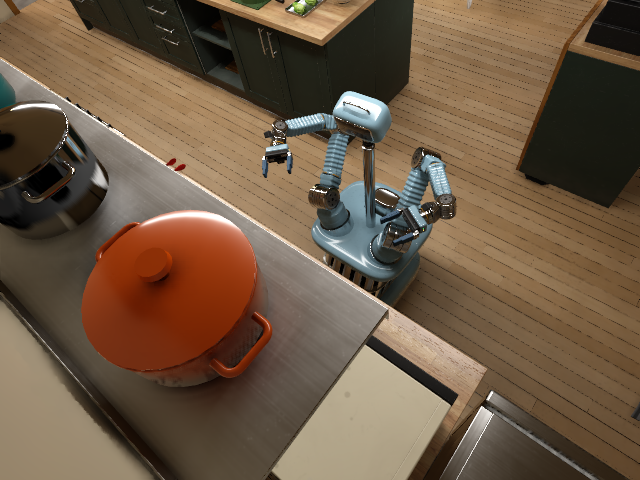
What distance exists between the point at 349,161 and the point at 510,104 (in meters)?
1.285

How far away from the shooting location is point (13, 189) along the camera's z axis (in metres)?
0.570

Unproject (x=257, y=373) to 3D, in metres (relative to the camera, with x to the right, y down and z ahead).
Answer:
(-0.075, 0.160, 0.506)

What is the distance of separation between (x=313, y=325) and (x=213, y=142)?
2.999 m

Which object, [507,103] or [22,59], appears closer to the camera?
[507,103]

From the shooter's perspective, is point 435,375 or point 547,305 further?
point 547,305

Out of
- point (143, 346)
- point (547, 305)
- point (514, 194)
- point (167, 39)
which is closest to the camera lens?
point (143, 346)

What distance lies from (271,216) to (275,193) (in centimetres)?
19.6

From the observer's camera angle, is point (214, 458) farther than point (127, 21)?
No

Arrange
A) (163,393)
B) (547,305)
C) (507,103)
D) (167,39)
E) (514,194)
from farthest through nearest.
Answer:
(167,39), (507,103), (514,194), (547,305), (163,393)

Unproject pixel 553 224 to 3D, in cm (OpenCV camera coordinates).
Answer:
(140.4, -9.3, 253.3)

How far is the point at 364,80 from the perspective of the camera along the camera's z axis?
283.7cm

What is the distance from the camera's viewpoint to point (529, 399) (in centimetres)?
203.2

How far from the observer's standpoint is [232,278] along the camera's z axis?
463 mm

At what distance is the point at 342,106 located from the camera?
4.742 ft

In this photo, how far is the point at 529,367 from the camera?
2111 millimetres

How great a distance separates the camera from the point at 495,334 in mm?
2219

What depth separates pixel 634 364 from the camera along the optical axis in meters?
2.060

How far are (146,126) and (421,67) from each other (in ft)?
7.619

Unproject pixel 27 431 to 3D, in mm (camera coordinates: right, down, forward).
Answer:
(-209, 137, 301)

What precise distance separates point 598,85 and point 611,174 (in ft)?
1.839

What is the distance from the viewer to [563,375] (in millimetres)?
2072

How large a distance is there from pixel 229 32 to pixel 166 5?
0.671 meters
